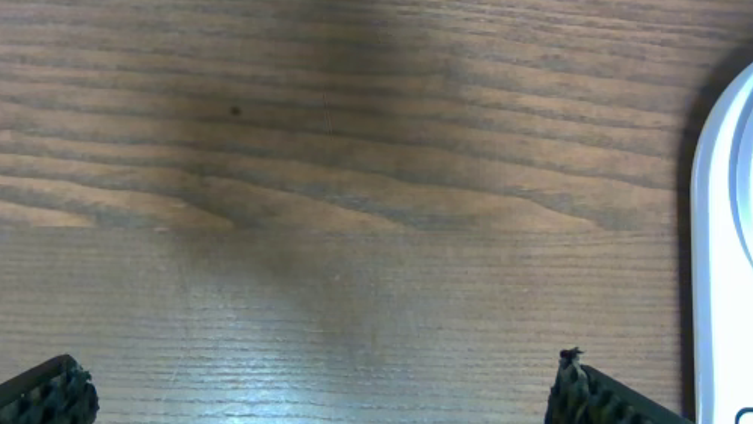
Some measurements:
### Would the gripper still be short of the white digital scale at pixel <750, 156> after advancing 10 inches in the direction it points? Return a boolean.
false

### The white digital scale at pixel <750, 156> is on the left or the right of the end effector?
I'd say right.

